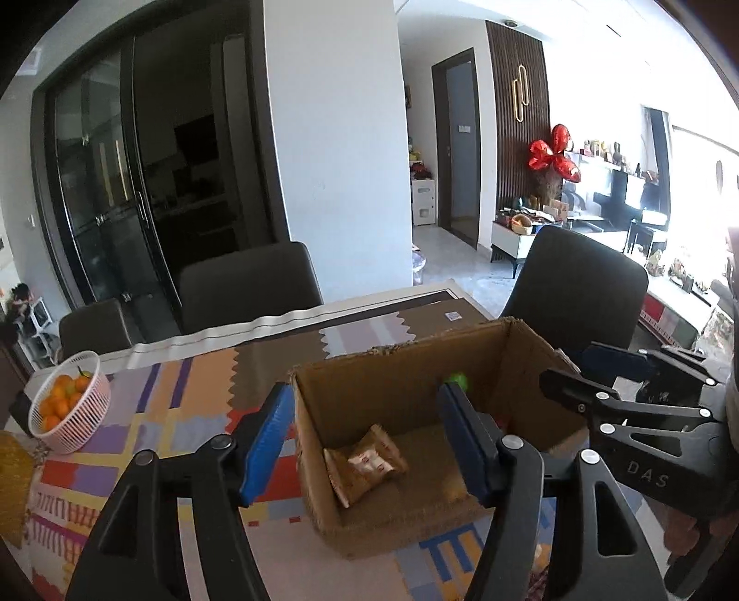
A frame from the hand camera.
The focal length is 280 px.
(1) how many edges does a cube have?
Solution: a cube has 12 edges.
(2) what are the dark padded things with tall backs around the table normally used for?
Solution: sitting on
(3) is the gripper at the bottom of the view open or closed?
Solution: it's open, with a wide gap between its two fingers.
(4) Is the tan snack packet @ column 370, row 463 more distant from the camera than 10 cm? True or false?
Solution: true
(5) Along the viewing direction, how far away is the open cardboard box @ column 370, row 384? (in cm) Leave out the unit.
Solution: 26.6
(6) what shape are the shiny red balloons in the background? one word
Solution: heart
